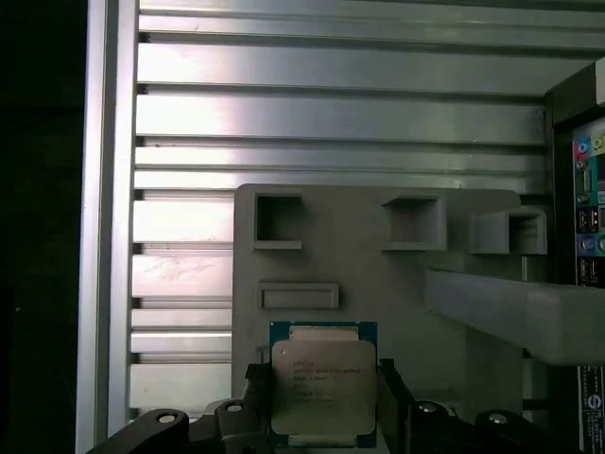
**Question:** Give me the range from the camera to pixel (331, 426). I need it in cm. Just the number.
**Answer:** 15.0

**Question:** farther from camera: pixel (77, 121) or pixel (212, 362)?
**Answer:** pixel (77, 121)

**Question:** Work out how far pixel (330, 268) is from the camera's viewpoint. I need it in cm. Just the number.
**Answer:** 27.5

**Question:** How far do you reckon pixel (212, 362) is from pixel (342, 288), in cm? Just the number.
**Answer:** 11.0

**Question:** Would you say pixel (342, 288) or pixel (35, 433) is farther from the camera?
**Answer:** pixel (35, 433)

